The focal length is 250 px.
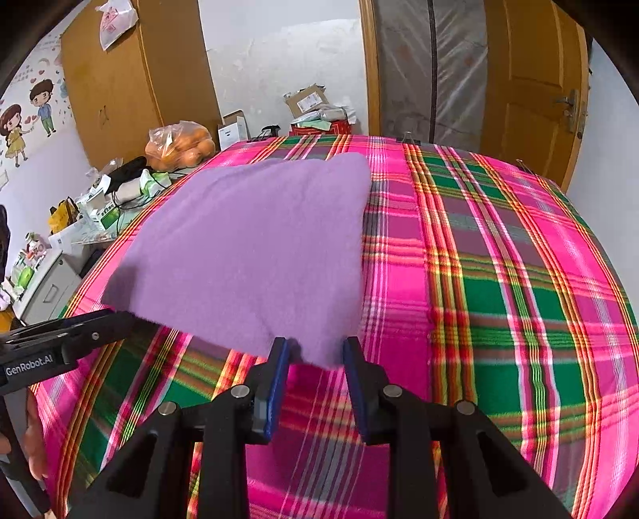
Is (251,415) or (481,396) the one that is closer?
(251,415)

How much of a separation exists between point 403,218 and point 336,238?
4.33 inches

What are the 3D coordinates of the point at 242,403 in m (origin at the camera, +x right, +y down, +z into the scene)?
(-0.025, 0.040, 0.070)

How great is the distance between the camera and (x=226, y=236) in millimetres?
175

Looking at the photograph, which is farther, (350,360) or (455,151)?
(455,151)

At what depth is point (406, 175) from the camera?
296 millimetres

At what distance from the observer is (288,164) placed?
0.826 feet

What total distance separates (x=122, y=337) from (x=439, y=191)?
35.9cm

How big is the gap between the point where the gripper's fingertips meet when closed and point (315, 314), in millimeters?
18

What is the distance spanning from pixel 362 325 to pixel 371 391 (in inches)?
3.17

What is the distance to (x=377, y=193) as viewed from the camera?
26.4 centimetres

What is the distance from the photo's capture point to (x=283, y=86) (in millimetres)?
1101

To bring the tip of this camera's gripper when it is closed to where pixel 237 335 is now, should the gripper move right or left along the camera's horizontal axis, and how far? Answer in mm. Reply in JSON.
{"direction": "left", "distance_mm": 47}

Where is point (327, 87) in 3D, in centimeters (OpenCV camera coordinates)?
(5.6, -110.1, 107.6)

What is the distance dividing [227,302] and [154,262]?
0.271 feet

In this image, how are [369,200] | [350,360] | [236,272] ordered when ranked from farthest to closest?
1. [369,200]
2. [236,272]
3. [350,360]

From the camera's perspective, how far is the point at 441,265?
185 mm

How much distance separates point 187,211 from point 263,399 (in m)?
0.20

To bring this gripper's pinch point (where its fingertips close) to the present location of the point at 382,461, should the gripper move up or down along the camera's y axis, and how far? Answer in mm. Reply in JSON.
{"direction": "down", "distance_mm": 59}

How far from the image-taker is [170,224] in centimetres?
19.3

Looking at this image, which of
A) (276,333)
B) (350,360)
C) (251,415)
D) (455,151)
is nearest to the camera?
(251,415)

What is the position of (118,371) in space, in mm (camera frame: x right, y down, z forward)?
(-167, 77, 144)

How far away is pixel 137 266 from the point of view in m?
0.17

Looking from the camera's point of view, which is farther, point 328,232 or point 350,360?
point 328,232

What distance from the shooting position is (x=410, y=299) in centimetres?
16.7

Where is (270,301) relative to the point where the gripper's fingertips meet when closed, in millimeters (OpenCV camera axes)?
(-29, -24, 12)

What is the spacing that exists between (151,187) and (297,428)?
89.2 cm
